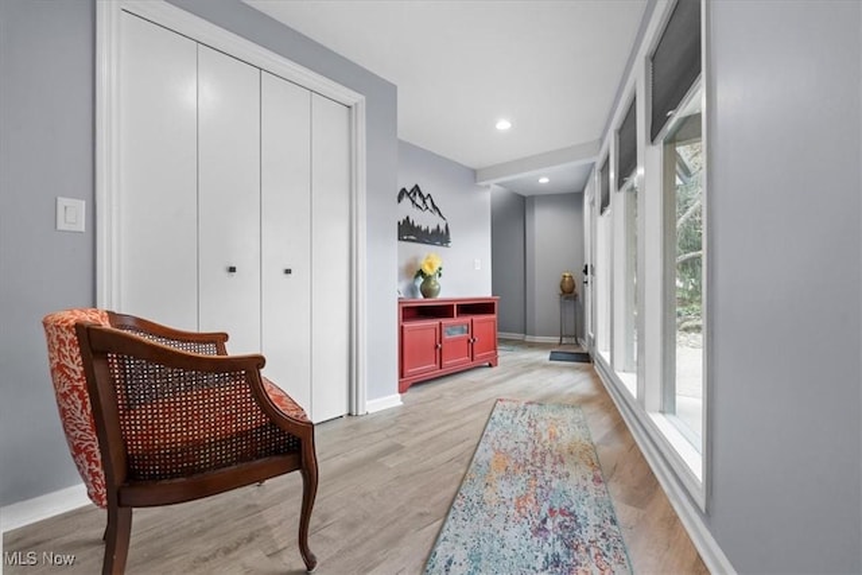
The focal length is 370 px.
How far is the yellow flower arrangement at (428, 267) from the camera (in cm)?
372.9
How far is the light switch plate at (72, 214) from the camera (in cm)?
143.8
